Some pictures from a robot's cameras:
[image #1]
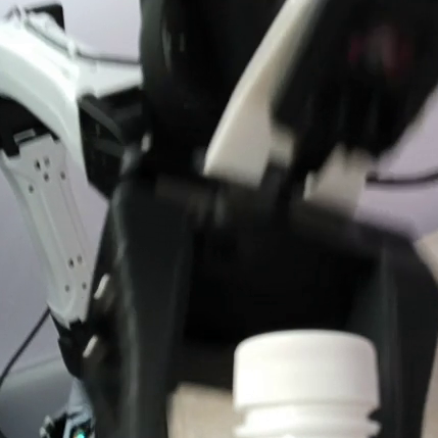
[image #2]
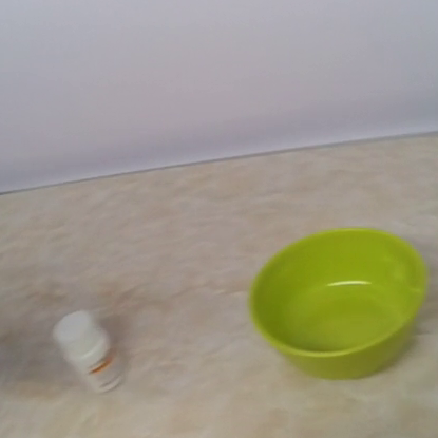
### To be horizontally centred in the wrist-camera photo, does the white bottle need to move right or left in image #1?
left

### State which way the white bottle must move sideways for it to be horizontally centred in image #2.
right

